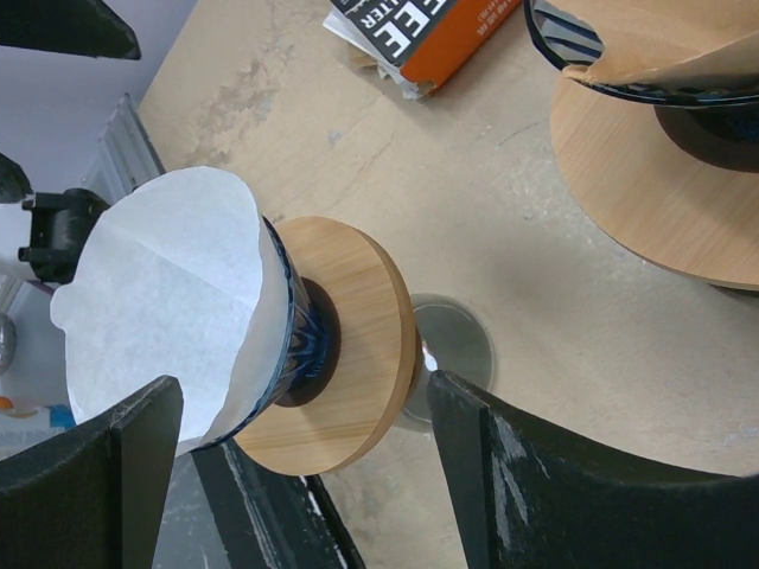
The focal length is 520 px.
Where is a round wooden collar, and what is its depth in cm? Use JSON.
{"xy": [702, 218], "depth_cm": 13.5}
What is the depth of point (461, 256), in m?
0.33
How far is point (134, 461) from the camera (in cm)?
7.0
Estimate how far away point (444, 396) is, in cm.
9.4
